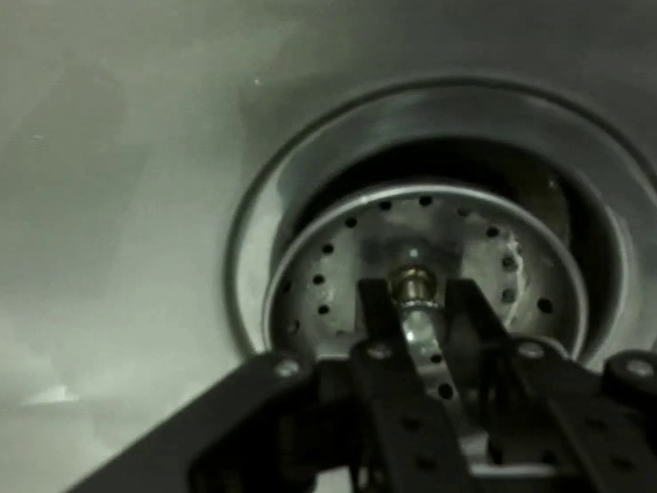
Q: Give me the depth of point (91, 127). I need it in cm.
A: ~15 cm
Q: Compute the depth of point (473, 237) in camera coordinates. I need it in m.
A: ~0.16 m
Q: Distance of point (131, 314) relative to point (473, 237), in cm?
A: ~9 cm
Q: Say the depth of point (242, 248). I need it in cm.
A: ~17 cm
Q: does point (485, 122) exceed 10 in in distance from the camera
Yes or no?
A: no
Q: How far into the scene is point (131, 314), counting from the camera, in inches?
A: ~7 in
